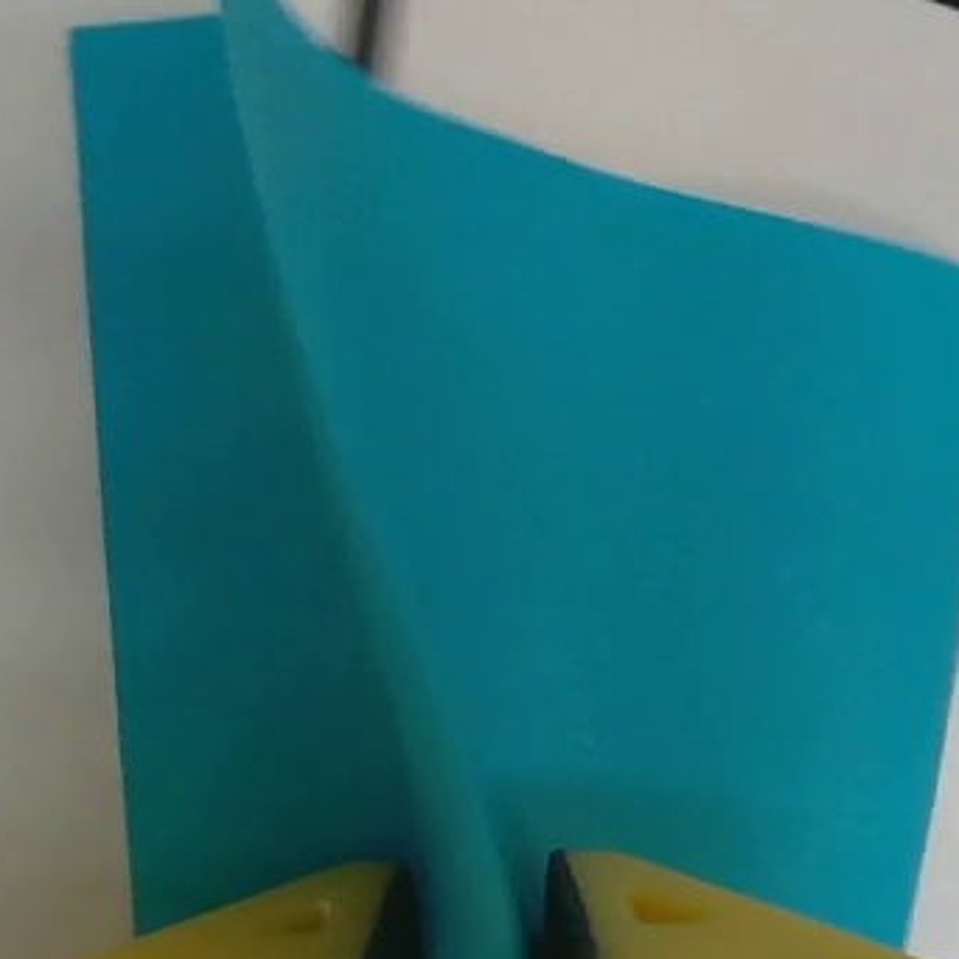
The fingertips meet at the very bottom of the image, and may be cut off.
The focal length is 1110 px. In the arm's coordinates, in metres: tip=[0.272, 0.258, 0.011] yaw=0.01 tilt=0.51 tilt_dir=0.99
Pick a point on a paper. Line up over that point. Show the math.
Paper: pixel (623, 607)
Going straight down, the gripper lands at: (473, 908)
Offset right in the picture: about 0.015 m
Offset up in the picture: about 0.025 m
Picture right, in the arm's axes = (cos(yaw), sin(yaw)) = (cos(0.01), sin(0.01)) = (1.000, 0.010)
Picture up, in the arm's axes = (-sin(yaw), cos(yaw)) = (-0.010, 1.000)
Move = offset right * picture right + offset up * picture up = 0.015 * (1.000, 0.010) + 0.025 * (-0.010, 1.000) = (0.015, 0.025) m
New position = tip + move = (0.272, 0.258) + (0.015, 0.025) = (0.287, 0.283) m
Distance to move = sqrt(0.015^2 + 0.025^2) = 0.029 m
Lined up before the move (within 0.02 m)? 0.029 >= 0.02, so no
